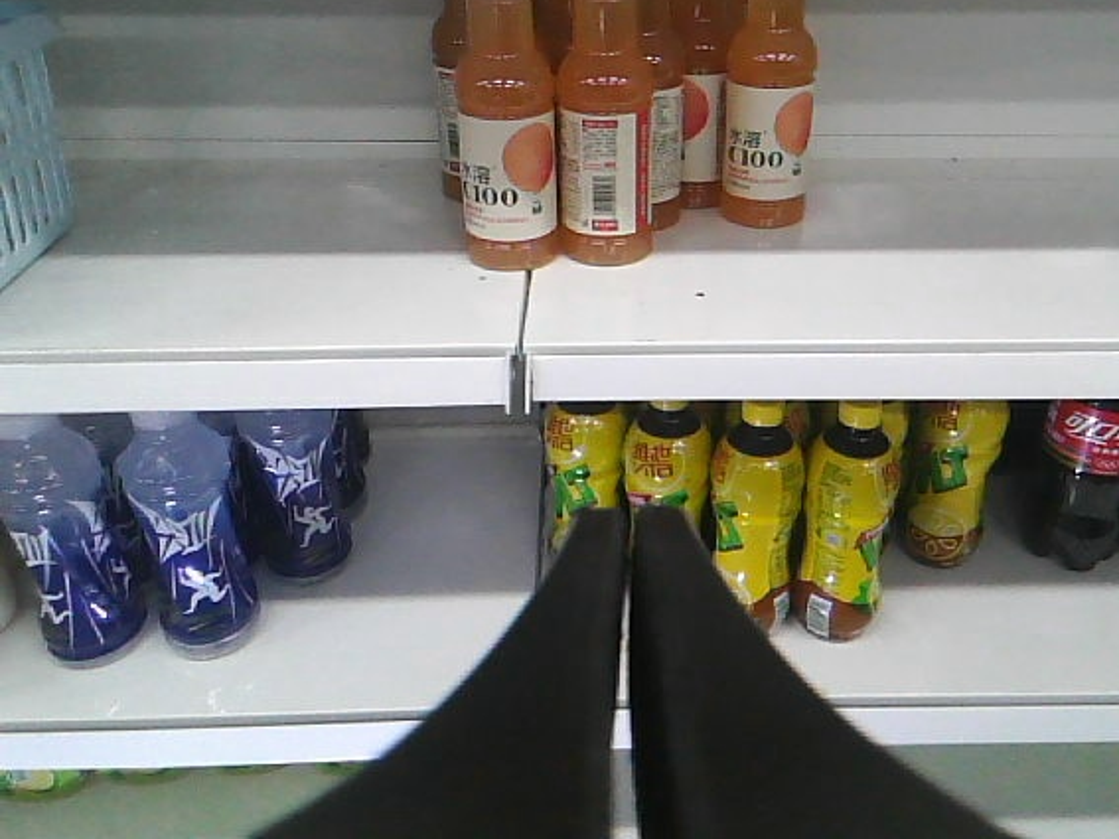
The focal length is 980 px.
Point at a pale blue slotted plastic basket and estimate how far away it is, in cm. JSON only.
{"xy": [36, 208], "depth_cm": 64.6}
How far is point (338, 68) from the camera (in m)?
0.819
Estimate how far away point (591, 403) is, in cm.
73.4
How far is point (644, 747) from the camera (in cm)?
9.7
